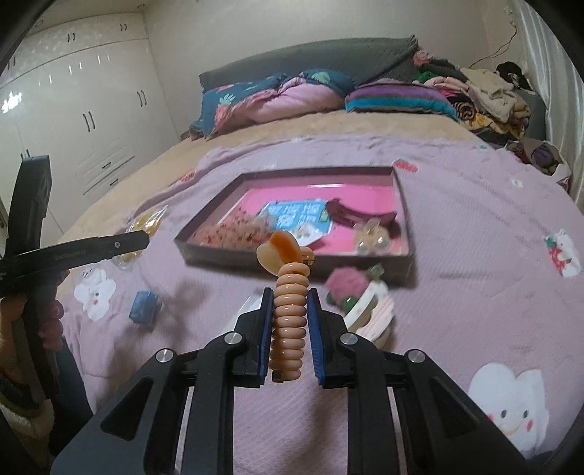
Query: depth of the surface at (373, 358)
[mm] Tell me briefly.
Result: The camera sees the surface at (373, 358) at a depth of 63 mm.
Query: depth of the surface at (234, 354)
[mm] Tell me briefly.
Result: The camera sees the surface at (234, 354) at a depth of 71 mm.
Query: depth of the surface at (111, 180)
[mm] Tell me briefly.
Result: The camera sees the surface at (111, 180) at a depth of 1692 mm.
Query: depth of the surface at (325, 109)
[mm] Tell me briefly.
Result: The camera sees the surface at (325, 109) at a depth of 1174 mm.
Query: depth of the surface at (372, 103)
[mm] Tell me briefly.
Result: The camera sees the surface at (372, 103) at a depth of 946 mm.
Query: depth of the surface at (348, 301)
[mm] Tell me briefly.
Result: The camera sees the surface at (348, 301) at a depth of 190 mm.
